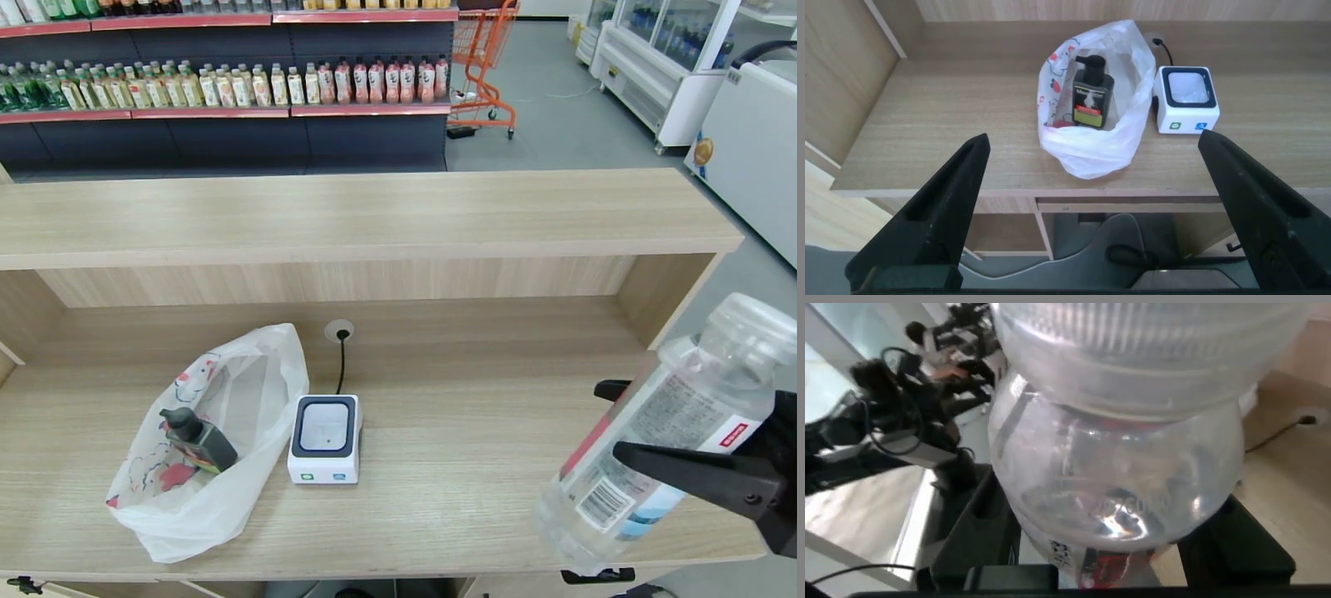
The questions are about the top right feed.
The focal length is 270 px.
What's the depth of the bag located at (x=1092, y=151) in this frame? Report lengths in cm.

approx. 38.2cm

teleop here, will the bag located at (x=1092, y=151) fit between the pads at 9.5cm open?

no

